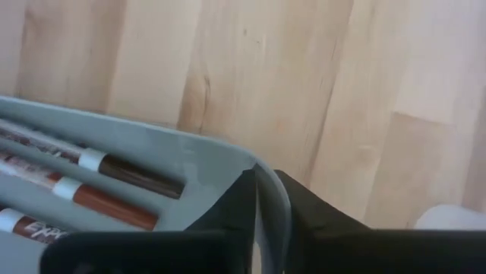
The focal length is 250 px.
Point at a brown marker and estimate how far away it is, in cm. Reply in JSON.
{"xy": [102, 163], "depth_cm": 14.1}
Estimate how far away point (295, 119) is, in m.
0.16
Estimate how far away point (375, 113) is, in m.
0.17
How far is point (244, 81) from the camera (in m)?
0.15
